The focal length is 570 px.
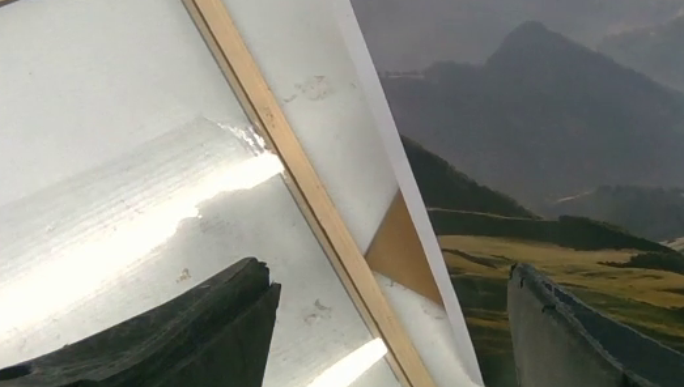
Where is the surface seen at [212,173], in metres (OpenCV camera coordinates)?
(-0.087, -0.014, 0.399)

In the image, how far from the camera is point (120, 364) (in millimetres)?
82

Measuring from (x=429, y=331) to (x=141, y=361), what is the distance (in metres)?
0.367

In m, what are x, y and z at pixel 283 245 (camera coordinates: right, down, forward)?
(-0.040, 0.037, 0.408)

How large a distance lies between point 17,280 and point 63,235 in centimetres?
3.7

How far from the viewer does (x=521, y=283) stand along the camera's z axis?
0.126m

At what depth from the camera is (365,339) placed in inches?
16.43

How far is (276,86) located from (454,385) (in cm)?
26.2

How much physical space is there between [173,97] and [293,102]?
0.080 m

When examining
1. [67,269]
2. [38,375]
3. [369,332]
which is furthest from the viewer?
[369,332]

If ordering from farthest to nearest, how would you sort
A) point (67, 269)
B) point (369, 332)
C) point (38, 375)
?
point (369, 332)
point (67, 269)
point (38, 375)

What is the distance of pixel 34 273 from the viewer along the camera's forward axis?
0.375 meters

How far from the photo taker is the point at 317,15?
420 millimetres

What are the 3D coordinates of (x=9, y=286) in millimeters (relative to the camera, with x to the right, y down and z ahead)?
(-204, 58, 372)

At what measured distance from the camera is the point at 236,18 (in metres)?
0.408

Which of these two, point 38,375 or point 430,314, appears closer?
point 38,375

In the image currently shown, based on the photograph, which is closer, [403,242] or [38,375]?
[38,375]

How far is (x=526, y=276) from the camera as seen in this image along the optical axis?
12.4 cm

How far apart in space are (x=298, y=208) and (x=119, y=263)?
0.400 ft

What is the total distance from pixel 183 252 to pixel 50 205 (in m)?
0.085

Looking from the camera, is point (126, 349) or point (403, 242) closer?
point (126, 349)

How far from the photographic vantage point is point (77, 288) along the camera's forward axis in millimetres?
380

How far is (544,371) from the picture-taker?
0.340 feet
